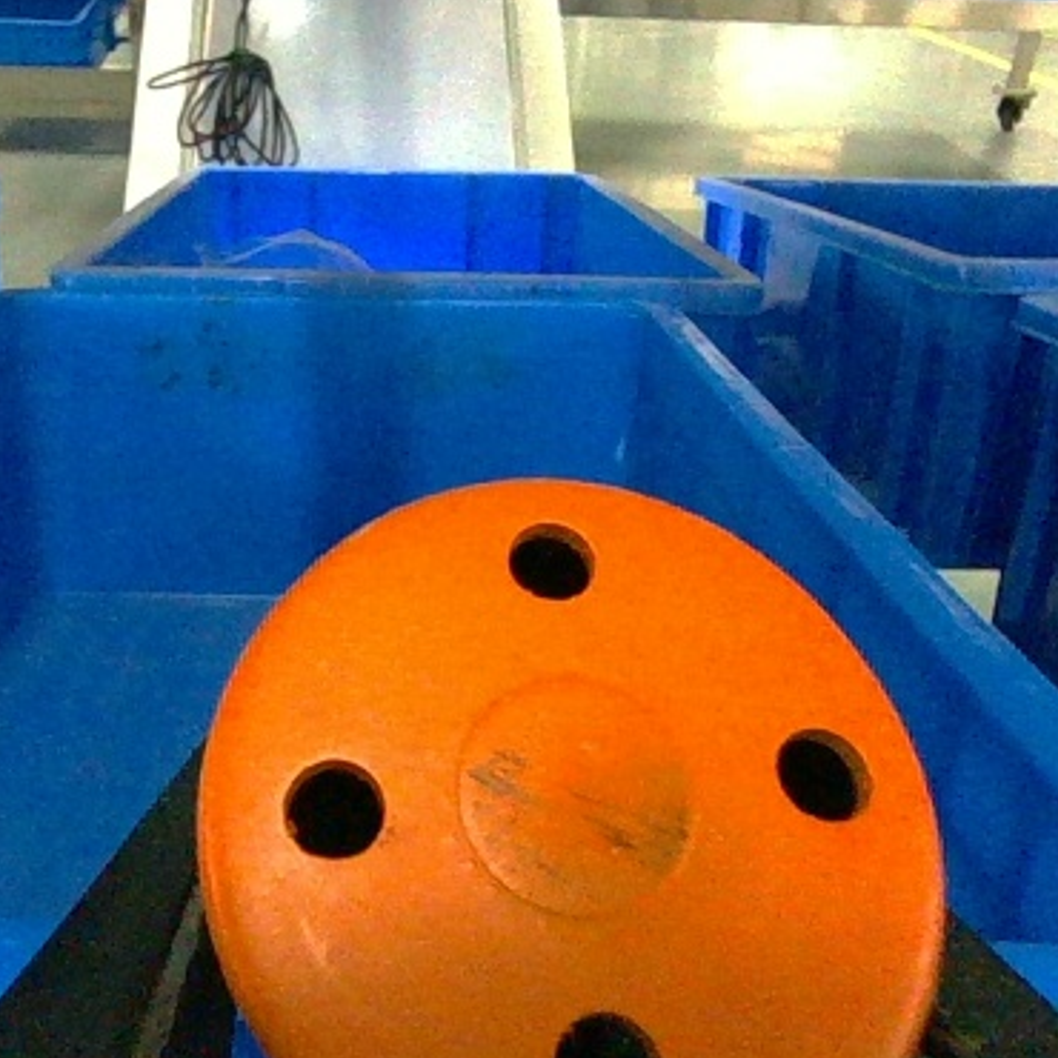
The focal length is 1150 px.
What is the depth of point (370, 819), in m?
0.067
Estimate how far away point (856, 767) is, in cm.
6.7
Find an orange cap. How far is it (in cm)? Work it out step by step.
Location: (573, 862)
Opposite edges: (201, 824), (933, 824)
Size in pixels = 933 - 201 = 732 px
True size ≈ 4.3 cm
Distance from the camera = focal length * true size / size in pixels = 1150 * 4.3 / 732 = 6.8 cm
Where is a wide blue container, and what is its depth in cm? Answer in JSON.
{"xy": [896, 281], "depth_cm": 62.5}
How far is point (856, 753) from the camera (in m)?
0.067
